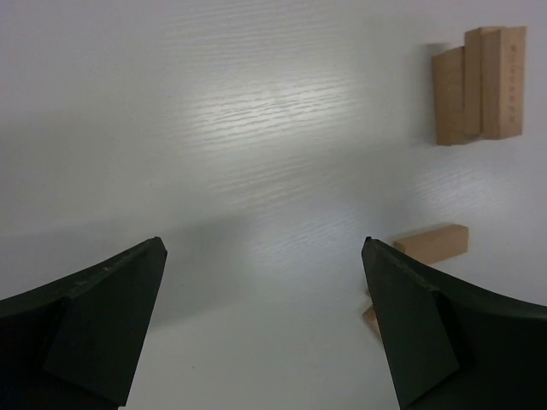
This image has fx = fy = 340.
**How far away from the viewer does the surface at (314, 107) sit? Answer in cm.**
24.4 centimetres.

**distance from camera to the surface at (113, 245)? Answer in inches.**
8.3 inches.

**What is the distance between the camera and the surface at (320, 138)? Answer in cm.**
25.0 centimetres.

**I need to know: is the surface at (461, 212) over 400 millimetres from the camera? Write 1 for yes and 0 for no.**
0

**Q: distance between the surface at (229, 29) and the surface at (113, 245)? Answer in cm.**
15.6 centimetres.

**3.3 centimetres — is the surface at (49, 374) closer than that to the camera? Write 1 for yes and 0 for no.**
0

